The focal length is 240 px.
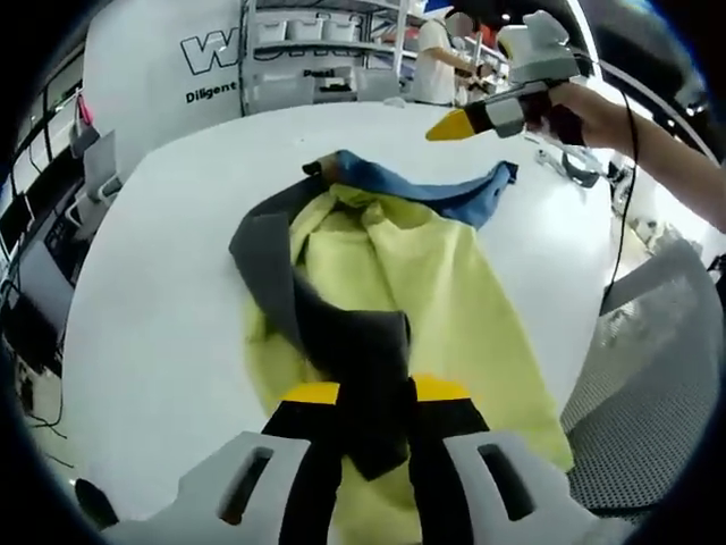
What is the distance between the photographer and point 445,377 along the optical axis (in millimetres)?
140

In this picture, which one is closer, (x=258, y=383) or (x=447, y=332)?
(x=258, y=383)

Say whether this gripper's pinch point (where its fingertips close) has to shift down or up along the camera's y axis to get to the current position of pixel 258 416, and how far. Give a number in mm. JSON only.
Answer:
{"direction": "down", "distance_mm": 36}

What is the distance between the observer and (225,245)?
214 millimetres

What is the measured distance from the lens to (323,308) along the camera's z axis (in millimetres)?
143

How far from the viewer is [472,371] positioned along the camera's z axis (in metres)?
0.144

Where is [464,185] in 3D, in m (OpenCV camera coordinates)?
(0.144, -0.130, 0.326)

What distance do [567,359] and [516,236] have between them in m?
0.169

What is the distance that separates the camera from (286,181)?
12.26 inches

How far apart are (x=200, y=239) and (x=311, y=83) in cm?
196.9

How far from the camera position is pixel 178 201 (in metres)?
0.276

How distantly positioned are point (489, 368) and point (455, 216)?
0.586 ft

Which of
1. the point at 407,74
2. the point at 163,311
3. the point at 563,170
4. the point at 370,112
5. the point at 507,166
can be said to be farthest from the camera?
the point at 407,74

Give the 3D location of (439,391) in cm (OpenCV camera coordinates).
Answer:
(3.1, 5.2, 9.3)

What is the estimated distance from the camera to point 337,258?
19.3 centimetres

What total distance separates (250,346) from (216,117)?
267.2cm

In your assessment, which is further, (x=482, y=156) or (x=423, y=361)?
(x=482, y=156)

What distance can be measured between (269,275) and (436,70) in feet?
5.426

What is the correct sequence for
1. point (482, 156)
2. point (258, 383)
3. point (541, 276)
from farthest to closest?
point (482, 156) > point (541, 276) > point (258, 383)

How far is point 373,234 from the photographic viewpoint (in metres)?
0.212

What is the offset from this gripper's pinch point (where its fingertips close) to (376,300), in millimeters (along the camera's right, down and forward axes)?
(8, -30, 50)

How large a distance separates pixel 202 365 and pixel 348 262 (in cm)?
14.0

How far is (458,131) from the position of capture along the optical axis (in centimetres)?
19.4

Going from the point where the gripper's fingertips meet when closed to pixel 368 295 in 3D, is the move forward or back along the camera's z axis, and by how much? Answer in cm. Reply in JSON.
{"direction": "forward", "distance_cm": 5.2}

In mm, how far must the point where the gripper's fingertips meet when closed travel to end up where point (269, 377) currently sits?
64

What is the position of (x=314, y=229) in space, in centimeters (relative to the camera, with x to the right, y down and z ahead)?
(-4.7, -3.7, 20.5)

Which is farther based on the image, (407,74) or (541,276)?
(407,74)
